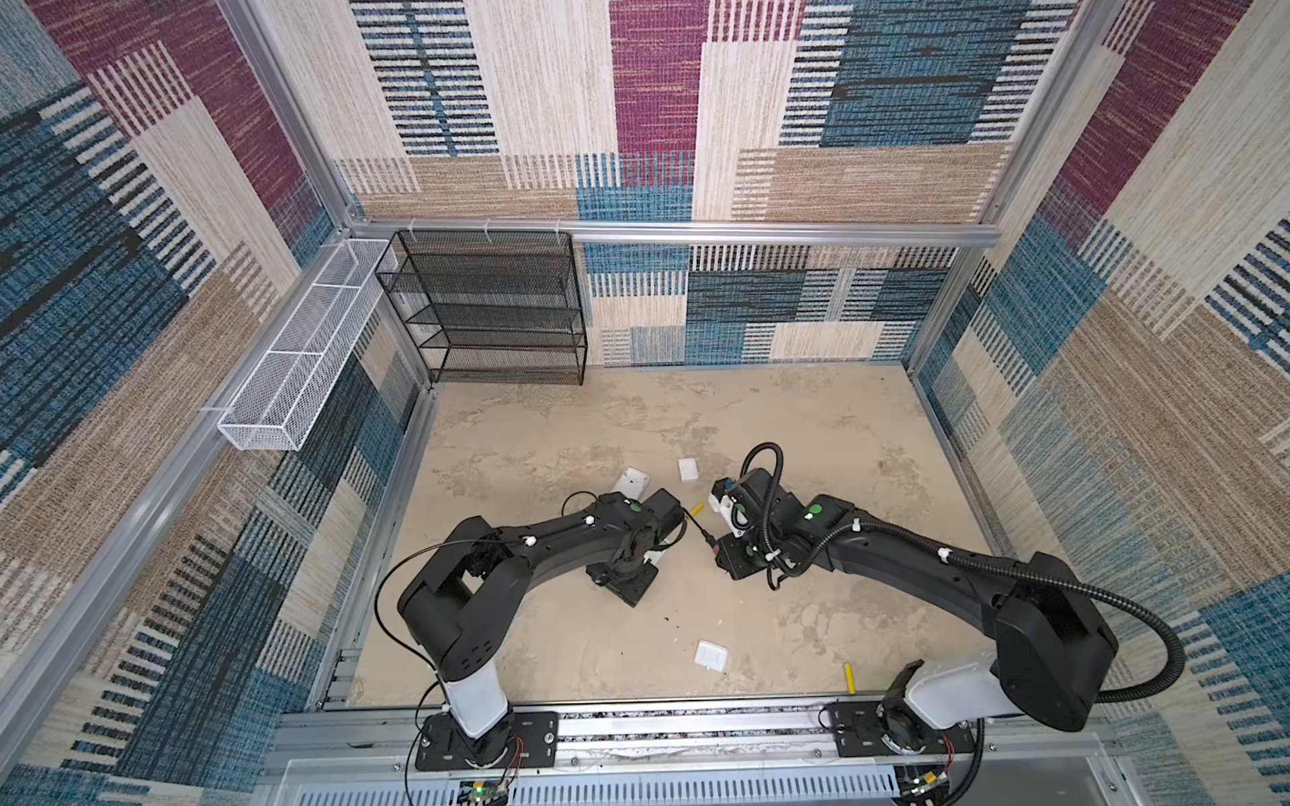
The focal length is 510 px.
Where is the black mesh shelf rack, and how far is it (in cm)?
(482, 308), 112.5 cm
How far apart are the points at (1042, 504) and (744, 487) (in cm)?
58.5
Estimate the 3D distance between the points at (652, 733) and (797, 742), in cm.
21.6
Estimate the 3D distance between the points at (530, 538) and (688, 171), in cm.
70.9
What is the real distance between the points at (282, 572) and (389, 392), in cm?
44.3
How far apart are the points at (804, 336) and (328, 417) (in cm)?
101.5
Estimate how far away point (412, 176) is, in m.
0.895
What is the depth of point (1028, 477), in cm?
90.7
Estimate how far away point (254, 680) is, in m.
0.727
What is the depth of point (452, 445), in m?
1.099
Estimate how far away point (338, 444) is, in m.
0.928
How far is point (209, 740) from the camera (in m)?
0.651
